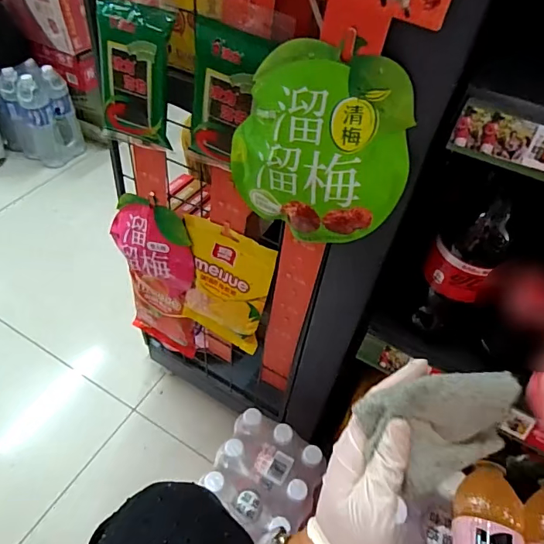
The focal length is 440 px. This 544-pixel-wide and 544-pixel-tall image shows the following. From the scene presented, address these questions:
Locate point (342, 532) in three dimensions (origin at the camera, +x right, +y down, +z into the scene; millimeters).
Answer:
(45, 166, 284)

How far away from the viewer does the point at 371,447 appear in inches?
11.88

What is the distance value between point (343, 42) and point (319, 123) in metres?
0.063

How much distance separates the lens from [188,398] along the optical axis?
3.430 feet

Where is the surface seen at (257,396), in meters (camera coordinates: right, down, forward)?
(-0.030, 0.247, 0.878)

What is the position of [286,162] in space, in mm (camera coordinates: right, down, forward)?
(13, -98, 391)

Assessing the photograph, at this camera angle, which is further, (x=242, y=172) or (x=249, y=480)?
(x=249, y=480)

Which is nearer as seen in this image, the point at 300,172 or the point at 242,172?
the point at 300,172

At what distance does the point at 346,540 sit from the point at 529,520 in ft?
0.950

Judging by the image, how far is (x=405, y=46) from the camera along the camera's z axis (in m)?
0.329

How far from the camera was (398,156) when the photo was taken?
1.211 ft

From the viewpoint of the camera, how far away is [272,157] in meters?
0.394

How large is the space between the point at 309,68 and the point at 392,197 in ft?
0.424

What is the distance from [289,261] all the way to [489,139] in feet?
0.871

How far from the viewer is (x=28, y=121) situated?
1377 mm

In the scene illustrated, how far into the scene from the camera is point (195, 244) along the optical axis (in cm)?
60.9

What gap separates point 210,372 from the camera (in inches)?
35.55

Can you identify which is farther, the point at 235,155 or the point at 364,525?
the point at 235,155

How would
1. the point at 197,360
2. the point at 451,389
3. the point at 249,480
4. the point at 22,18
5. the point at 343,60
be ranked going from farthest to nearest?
the point at 22,18
the point at 197,360
the point at 249,480
the point at 343,60
the point at 451,389

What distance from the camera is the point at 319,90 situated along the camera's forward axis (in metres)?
0.360

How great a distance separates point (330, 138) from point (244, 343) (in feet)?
1.268

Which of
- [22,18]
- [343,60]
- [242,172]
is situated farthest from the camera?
[22,18]

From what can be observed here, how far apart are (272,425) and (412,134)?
1.788 ft
